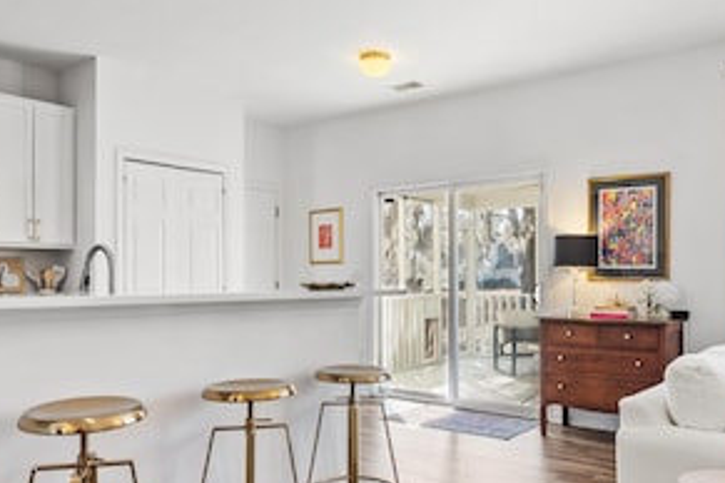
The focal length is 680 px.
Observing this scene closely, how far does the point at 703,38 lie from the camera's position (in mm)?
4401

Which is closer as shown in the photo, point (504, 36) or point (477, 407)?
point (504, 36)

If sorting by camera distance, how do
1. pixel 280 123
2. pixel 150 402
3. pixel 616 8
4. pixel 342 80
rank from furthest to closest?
pixel 280 123 → pixel 342 80 → pixel 616 8 → pixel 150 402

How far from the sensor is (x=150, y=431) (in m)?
2.49

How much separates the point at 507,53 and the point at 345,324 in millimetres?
2520

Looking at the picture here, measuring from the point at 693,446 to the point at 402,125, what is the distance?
4.60 meters

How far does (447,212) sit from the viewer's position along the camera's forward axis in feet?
19.7

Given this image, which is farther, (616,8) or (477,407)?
(477,407)

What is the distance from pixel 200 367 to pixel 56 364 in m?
0.56

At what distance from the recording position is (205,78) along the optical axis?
5465mm

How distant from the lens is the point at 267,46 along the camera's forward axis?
470cm

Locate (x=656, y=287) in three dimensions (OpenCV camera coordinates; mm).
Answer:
(2029, 323, 4518)

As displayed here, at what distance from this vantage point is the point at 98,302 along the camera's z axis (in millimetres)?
2290

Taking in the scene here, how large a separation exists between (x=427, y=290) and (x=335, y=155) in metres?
1.69

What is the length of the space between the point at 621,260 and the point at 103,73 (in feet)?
13.1

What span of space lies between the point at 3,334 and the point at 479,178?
4246mm

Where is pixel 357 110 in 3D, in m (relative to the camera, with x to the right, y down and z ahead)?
(-0.02, -1.22, 6.48)

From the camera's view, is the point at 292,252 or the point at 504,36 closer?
the point at 504,36

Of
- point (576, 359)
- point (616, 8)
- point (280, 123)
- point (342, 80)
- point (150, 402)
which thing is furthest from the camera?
point (280, 123)

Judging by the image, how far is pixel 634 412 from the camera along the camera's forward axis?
7.48 ft

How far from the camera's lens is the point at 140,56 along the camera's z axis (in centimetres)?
498

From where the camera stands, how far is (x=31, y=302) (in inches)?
83.9

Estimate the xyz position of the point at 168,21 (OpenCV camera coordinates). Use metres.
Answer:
(-1.17, -1.34, 4.29)
